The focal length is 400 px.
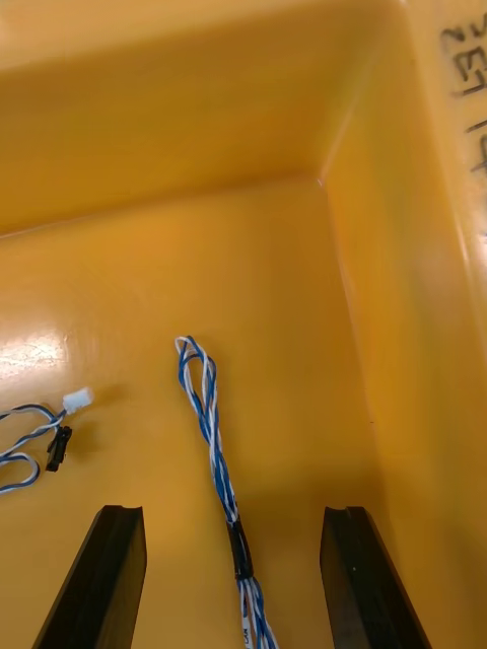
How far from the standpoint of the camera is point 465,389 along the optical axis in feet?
0.26

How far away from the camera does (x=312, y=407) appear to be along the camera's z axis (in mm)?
132

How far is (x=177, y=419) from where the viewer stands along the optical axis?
133 millimetres

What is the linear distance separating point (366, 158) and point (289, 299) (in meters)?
0.05

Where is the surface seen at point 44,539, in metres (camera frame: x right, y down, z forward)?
(-0.064, 0.072, 0.132)

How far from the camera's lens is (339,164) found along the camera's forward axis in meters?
0.12

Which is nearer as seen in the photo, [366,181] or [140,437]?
[366,181]

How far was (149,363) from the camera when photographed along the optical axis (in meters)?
0.13

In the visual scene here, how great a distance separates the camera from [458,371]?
0.08 metres

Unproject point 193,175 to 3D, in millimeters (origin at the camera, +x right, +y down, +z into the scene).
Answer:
(-13, -47, 126)

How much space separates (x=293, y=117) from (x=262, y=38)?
0.094 feet

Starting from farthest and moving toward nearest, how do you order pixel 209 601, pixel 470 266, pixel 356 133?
pixel 209 601
pixel 356 133
pixel 470 266

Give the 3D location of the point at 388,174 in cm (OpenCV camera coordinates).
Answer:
(3.5, -3.4, 9.1)

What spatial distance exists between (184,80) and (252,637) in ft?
0.52

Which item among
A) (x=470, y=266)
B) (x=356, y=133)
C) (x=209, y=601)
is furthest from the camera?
(x=209, y=601)

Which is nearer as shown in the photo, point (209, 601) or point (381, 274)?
point (381, 274)

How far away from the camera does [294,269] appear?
0.14m

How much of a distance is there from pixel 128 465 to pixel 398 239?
10.7 centimetres

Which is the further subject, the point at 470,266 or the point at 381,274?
the point at 381,274

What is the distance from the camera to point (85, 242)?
13.7 centimetres

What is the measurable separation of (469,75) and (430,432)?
7.5cm

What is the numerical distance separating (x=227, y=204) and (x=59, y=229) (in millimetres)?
59

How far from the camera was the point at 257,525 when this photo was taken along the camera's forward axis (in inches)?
5.11
